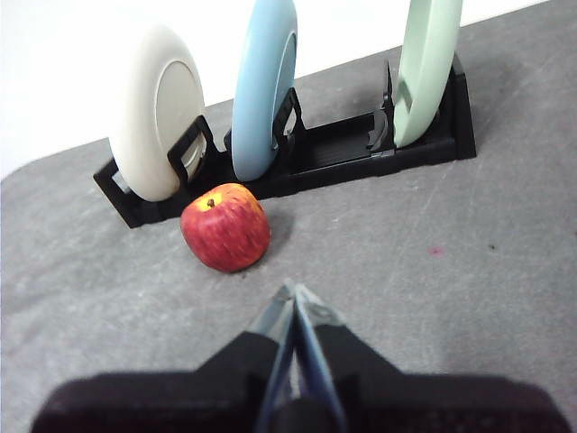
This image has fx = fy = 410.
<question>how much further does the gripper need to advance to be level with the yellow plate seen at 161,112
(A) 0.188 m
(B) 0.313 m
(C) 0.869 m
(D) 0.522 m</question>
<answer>B</answer>
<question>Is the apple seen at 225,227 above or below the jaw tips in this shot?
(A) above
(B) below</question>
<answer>A</answer>
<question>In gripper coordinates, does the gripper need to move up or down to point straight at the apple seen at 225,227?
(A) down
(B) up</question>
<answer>A</answer>
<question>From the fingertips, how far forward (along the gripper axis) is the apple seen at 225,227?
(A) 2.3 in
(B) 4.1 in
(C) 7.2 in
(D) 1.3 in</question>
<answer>C</answer>
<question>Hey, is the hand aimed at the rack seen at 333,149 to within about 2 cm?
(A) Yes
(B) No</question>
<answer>B</answer>
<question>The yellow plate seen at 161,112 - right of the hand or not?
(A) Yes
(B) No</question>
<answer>B</answer>
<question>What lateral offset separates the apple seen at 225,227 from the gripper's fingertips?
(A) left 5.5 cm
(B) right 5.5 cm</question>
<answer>A</answer>
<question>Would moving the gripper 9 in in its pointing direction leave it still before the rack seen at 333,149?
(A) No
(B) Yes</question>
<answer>B</answer>
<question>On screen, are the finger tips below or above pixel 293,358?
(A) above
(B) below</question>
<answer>A</answer>
